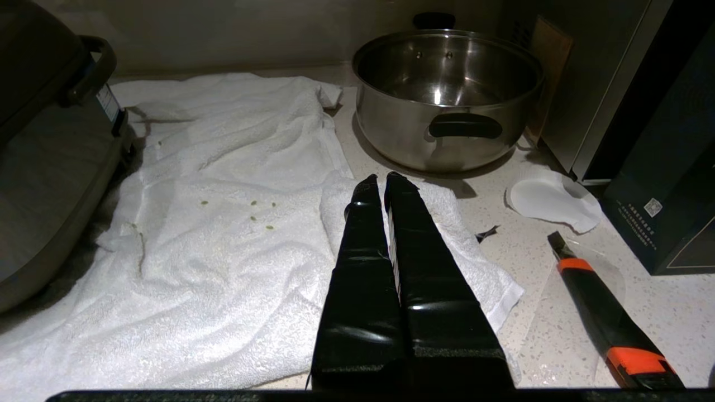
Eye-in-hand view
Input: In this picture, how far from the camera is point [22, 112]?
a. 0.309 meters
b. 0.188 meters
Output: a
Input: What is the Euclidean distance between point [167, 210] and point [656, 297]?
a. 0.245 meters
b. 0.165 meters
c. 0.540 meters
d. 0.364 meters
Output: c
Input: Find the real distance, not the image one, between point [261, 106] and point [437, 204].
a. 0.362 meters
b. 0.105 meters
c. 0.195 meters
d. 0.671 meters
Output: a
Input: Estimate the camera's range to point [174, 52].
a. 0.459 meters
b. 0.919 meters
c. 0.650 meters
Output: c
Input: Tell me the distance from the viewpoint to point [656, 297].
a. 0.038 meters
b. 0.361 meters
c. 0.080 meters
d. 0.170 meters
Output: b
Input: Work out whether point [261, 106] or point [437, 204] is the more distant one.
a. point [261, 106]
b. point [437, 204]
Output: a
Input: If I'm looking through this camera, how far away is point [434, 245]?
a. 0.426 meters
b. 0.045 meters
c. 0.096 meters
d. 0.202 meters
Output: c
